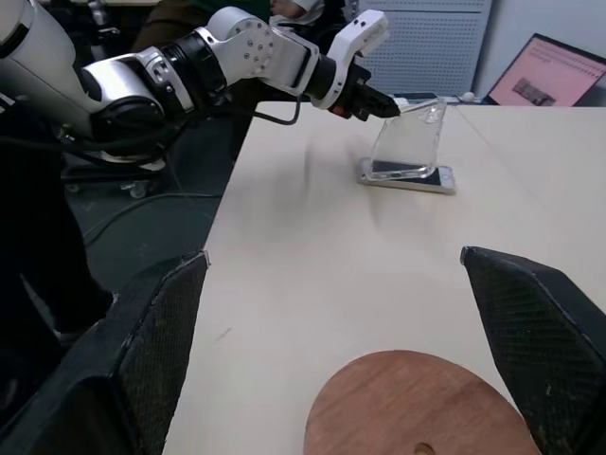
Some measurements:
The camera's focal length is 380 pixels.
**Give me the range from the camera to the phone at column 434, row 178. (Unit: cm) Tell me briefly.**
It's about 45.7cm away.

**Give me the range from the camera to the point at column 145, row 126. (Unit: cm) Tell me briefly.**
It's about 32.1cm away.

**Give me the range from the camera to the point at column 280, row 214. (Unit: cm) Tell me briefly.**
It's about 41.5cm away.

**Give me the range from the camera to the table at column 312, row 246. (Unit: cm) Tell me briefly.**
It's about 37.4cm away.

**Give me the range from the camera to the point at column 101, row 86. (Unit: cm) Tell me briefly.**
It's about 30.4cm away.

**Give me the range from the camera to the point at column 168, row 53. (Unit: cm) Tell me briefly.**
It's about 32.9cm away.

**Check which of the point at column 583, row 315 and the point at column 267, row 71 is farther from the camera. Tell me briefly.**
The point at column 267, row 71 lies farther out.

